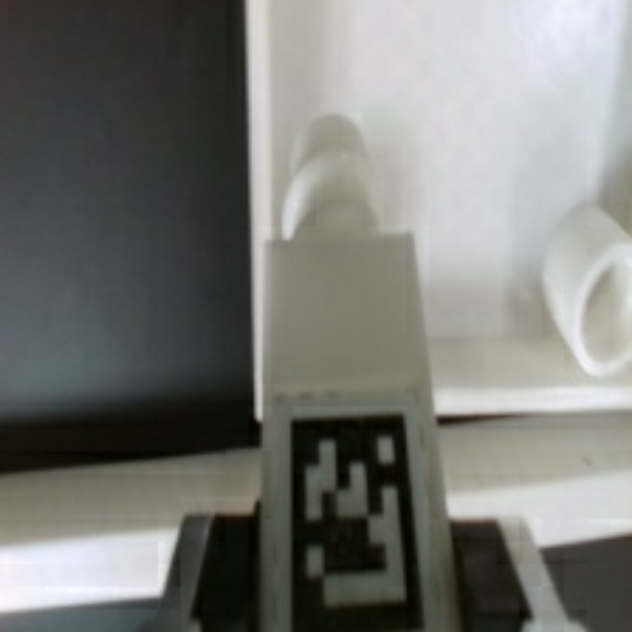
> What's farther from the viewpoint: the spot at pixel column 12, row 433 or the spot at pixel column 221, row 80?
spot at pixel column 12, row 433
> distance from the spot at pixel column 128, row 489 to the spot at pixel column 345, row 373 in cm?
15.7
> Distance of the spot at pixel column 128, row 489 from the lens in cm?
20.2
> What distance is the spot at pixel column 464, row 173 from the camera at in cm?
18.7
> From the camera's point of view, is the spot at pixel column 345, row 373 or the spot at pixel column 221, row 495 farther away?
spot at pixel column 221, row 495
> what is distance of the spot at pixel column 503, row 260 to the camera
[cm]
19.7
